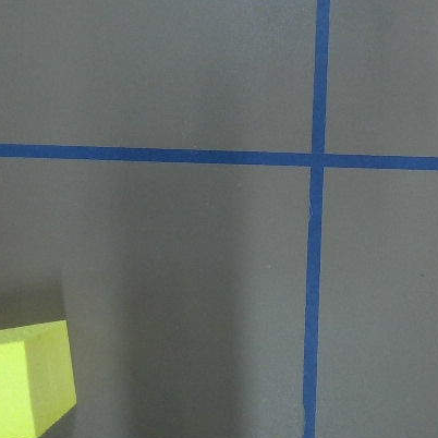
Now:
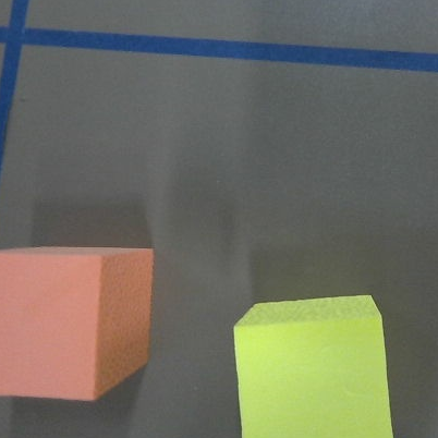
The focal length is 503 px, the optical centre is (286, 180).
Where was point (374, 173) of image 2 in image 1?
[67, 235]
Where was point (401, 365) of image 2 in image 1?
[90, 366]
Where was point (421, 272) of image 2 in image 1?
[101, 302]
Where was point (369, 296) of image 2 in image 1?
[61, 322]
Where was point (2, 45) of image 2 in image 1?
out of view
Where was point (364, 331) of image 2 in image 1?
[11, 352]
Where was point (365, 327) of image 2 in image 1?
[12, 349]
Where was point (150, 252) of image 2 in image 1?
out of view
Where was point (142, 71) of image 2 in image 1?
out of view
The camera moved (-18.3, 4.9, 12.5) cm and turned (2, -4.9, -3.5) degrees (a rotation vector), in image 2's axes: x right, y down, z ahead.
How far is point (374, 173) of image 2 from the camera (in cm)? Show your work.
Same point in image 1: (67, 235)
Lens distortion: small
With the camera's turn undone = (67, 235) rotated by (-2, 4.9, 3.5) degrees = (112, 239)
Shift in x = 112 − 374 = -262 px
Pixels from centre = 112 − 286 = -174 px
Depth = (focal length × move right − pixels from centre × move ahead) ÷ shift = (503 × (-18.3) − (-174) × 12.5) ÷ (-262) = (-9204.9 − (-2175)) ÷ (-262) = -7029.9 ÷ (-262) = 26.8 cm
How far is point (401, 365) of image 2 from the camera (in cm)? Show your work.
Same point in image 1: (90, 366)
Lens distortion: small
With the camera's turn undone = (90, 366) rotated by (-2, 4.9, 3.5) degrees = (125, 369)
Shift in x = 125 − 401 = -276 px
Pixels from centre = 125 − 286 = -161 px
Depth = (focal length × move right − pixels from centre × move ahead) ÷ shift = (503 × (-18.3) − (-161) × 12.5) ÷ (-276) = (-9204.9 − (-2012.5)) ÷ (-276) = -7192.4 ÷ (-276) = 26.1 cm
